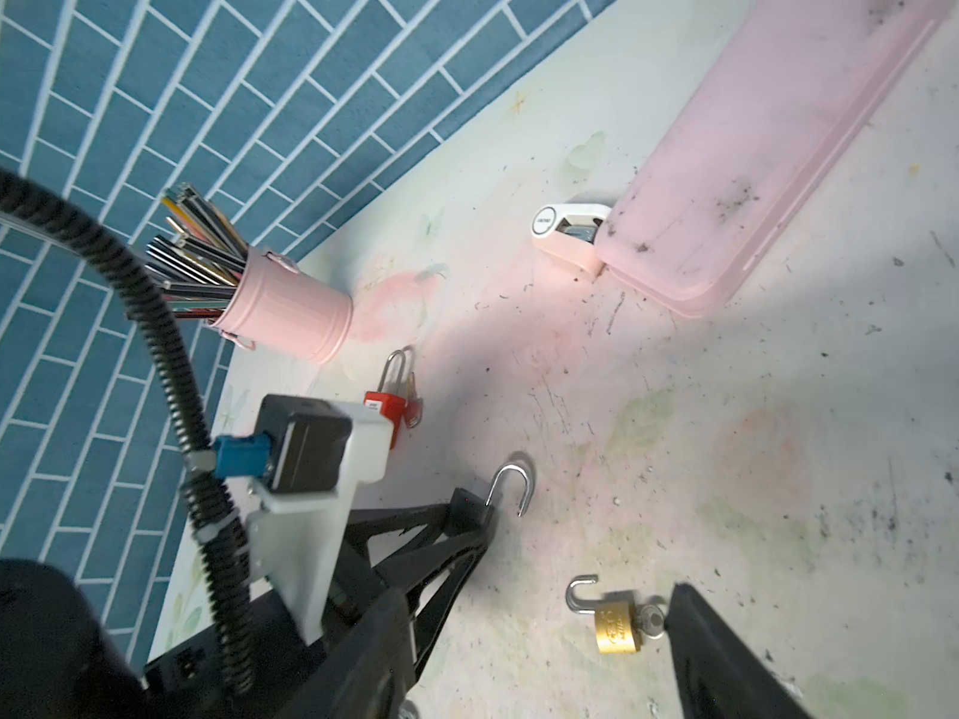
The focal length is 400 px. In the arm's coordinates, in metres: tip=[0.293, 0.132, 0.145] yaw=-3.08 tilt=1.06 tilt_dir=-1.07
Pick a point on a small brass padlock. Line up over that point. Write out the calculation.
Small brass padlock: at (615, 628)
Spot straight below the gripper: (701, 592)
Offset right in the picture ≈ -0.041 m
Offset up in the picture ≈ -0.016 m
Picture right, in the arm's axes = (cos(yaw), sin(yaw)) = (cos(-3.08), sin(-3.08)) = (-0.998, -0.062)
Picture up, in the arm's axes = (-sin(yaw), cos(yaw)) = (0.062, -0.998)
Move = offset right × picture right + offset up × picture up = -0.041 × (-0.998, -0.062) + (-0.016) × (0.062, -0.998) = (0.040, 0.019) m
Target = tip + move = (0.293, 0.132) + (0.040, 0.019) = (0.333, 0.151) m
Distance to move = √(0.040² + 0.019²) = 0.044 m
Lined up before moving (within 0.02 m)? 0.044 ≥ 0.02, so no
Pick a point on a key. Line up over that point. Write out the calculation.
Key: at (650, 619)
Spot straight below the gripper: (701, 592)
Offset right in the picture ≈ -0.026 m
Offset up in the picture ≈ -0.011 m
Picture right, in the arm's axes = (cos(yaw), sin(yaw)) = (cos(-3.08), sin(-3.08)) = (-0.998, -0.062)
Picture up, in the arm's axes = (-sin(yaw), cos(yaw)) = (0.062, -0.998)
Move = offset right × picture right + offset up × picture up = -0.026 × (-0.998, -0.062) + (-0.011) × (0.062, -0.998) = (0.025, 0.013) m
Target = tip + move = (0.293, 0.132) + (0.025, 0.013) = (0.318, 0.145) m
Distance to move = √(0.025² + 0.013²) = 0.028 m
Lined up before moving (within 0.02 m)? 0.028 ≥ 0.02, so no
